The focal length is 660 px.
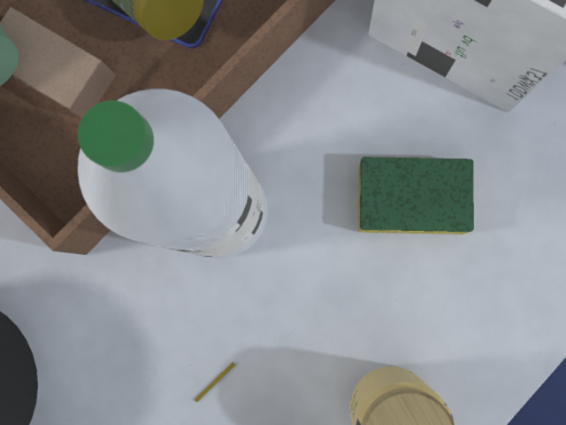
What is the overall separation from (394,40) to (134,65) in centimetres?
24.2

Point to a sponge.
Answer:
[416, 196]

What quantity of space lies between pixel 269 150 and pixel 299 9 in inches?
5.04

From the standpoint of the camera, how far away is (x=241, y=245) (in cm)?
55.2

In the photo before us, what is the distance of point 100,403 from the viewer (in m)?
0.592

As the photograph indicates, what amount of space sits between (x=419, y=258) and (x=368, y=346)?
9.1 cm

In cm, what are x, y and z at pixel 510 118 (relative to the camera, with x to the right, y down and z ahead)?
(21.1, -8.7, 59.8)

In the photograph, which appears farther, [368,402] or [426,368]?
[426,368]

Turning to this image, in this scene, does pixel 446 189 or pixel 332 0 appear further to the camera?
pixel 332 0

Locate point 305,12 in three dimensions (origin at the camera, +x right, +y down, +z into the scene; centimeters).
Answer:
(2.0, -17.6, 58.0)

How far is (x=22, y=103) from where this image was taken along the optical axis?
2.045 feet

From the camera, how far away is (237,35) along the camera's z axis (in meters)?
0.618

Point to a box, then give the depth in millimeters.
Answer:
(56, 65), 580 millimeters

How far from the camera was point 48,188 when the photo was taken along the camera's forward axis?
2.012 ft

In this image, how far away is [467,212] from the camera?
1.826 ft

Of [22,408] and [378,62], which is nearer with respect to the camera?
[22,408]

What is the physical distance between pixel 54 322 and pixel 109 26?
279 mm

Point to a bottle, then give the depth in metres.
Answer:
(169,175), 0.330 metres

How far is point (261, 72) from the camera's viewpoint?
60.7cm

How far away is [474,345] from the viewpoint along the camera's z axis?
0.578 meters
